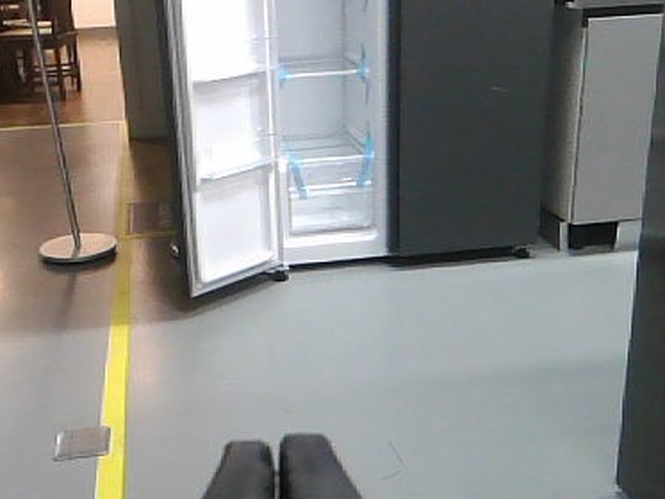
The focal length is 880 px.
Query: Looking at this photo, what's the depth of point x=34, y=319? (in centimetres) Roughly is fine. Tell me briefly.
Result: From the viewpoint of this photo, point x=34, y=319 is 248 cm away.
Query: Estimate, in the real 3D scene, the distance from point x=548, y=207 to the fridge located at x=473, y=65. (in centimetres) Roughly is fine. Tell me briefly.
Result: Between point x=548, y=207 and the fridge located at x=473, y=65, the distance is 63 cm.
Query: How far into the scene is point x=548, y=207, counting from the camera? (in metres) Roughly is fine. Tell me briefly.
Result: Looking through the camera, point x=548, y=207 is about 3.01 m away.
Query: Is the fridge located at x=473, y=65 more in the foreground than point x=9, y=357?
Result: no
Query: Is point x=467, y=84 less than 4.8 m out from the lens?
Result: yes
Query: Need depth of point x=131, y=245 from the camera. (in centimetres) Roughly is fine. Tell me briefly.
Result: Measured from the camera, point x=131, y=245 is 309 cm away.
